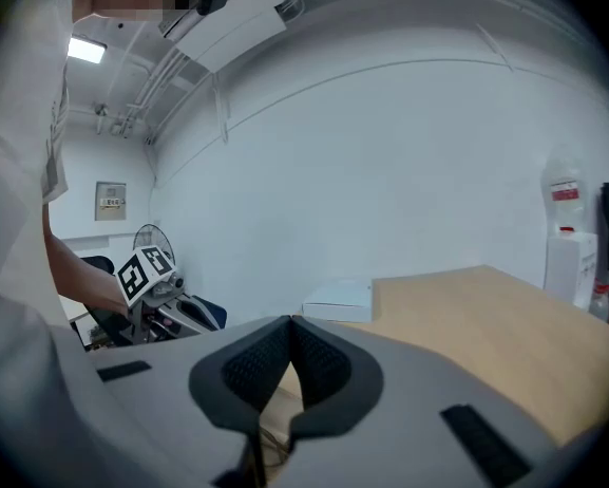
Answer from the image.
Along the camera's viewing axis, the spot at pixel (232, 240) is 126.0 centimetres out.
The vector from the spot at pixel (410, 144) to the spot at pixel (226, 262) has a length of 159.6 centimetres.
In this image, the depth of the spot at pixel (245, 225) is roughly 119.1 centimetres.
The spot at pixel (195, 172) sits 137.8 centimetres from the camera.
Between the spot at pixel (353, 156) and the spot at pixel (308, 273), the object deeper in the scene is the spot at pixel (308, 273).
